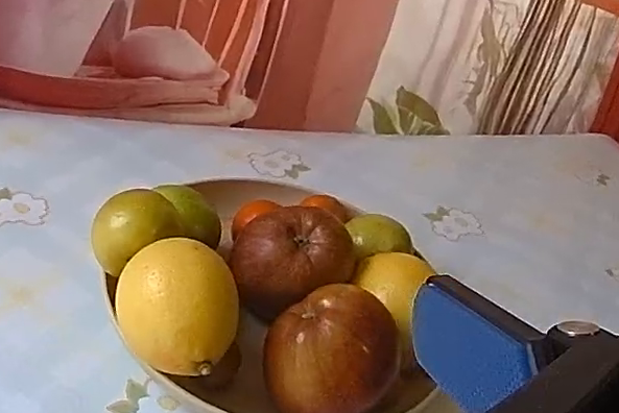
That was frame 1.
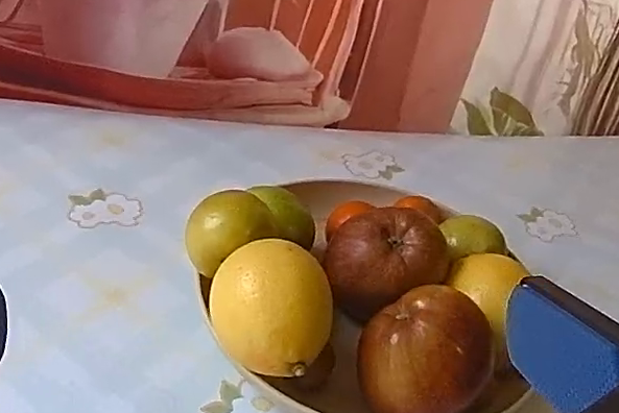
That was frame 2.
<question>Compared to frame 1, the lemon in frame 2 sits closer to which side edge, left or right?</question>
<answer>right</answer>
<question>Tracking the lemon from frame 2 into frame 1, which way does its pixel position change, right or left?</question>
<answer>left</answer>
